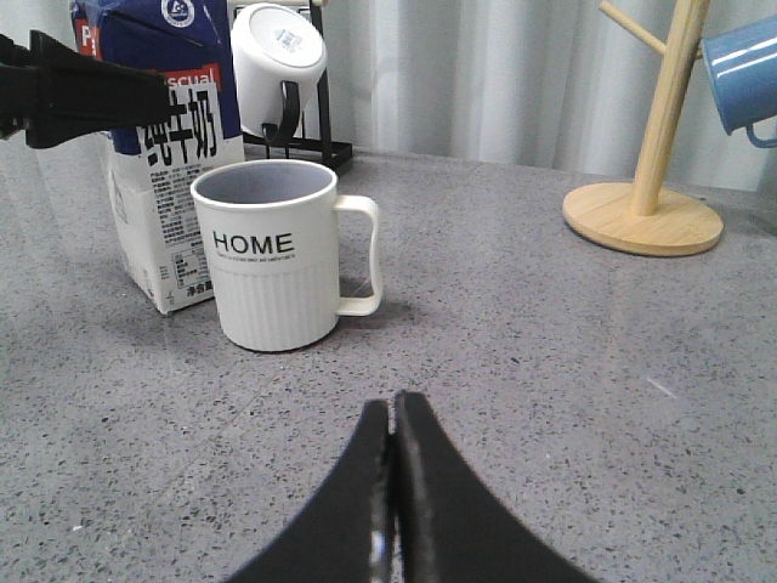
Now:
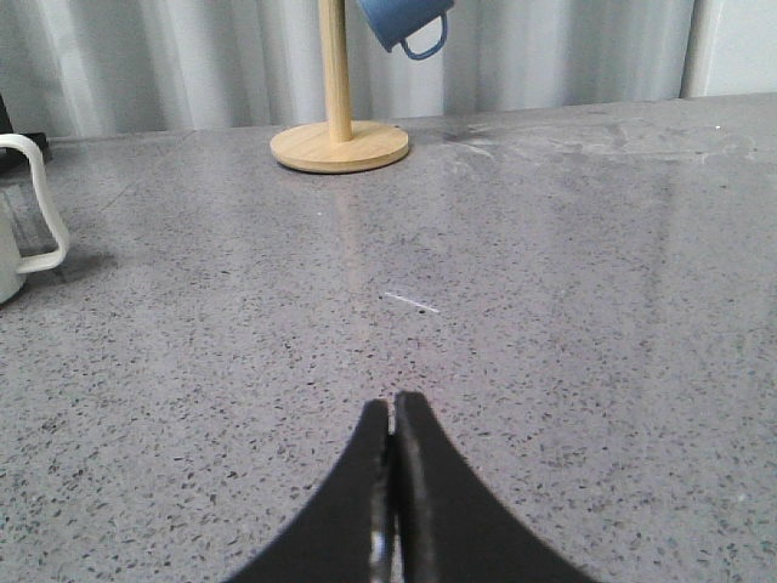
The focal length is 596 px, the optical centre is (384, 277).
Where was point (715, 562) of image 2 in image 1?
out of view
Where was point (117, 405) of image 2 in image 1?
hidden
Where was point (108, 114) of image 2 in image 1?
[406, 132]
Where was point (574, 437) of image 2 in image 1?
out of view
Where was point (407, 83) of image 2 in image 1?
[723, 147]
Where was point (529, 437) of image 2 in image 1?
out of view
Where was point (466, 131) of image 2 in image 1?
out of view
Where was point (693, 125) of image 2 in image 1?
out of view
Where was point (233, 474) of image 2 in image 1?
out of view
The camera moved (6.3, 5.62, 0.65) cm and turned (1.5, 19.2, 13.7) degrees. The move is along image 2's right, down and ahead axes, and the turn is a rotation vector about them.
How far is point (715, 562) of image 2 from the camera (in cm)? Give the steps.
Same point in image 1: out of view, so can't triangulate
Estimated depth ≈ 17.3 cm
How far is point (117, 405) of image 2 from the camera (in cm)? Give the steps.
Same point in image 1: hidden, so can't triangulate
Estimated depth ≈ 25.1 cm
